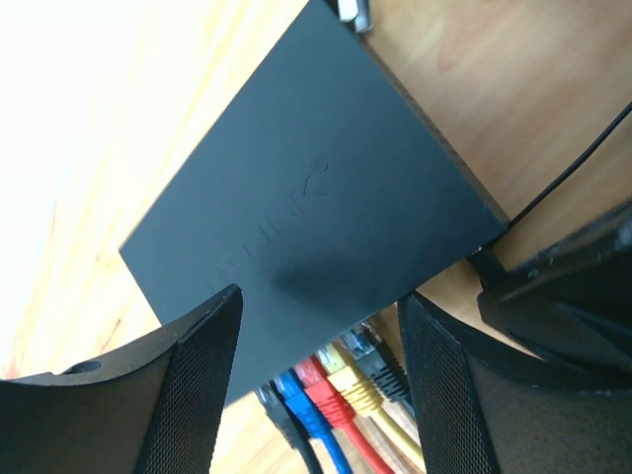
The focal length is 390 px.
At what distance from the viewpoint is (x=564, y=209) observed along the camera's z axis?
12.3 cm

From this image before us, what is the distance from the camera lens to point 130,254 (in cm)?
19.6

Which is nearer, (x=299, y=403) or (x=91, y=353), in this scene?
(x=299, y=403)

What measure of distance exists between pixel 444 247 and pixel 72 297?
277 millimetres

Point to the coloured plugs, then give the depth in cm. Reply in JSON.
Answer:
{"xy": [326, 396], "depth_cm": 16.3}

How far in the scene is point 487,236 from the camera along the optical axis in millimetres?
113

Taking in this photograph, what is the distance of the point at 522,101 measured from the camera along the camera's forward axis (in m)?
0.123

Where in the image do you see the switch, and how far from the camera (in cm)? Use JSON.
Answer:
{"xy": [316, 178], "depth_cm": 13.7}

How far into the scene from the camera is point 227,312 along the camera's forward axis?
4.76 inches

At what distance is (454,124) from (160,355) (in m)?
0.117

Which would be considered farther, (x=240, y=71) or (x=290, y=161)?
(x=240, y=71)

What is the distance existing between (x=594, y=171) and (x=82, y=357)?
0.336 meters

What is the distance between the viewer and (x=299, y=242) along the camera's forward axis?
0.476ft

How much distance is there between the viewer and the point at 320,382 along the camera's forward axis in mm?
163

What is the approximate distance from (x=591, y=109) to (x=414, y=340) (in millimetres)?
88

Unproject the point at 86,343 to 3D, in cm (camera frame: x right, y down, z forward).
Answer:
(-17.5, 7.7, 28.2)

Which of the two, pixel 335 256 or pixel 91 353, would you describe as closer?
pixel 335 256

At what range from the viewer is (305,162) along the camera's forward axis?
0.138 m

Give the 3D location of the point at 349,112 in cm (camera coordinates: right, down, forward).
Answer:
(0.9, -4.2, 12.8)
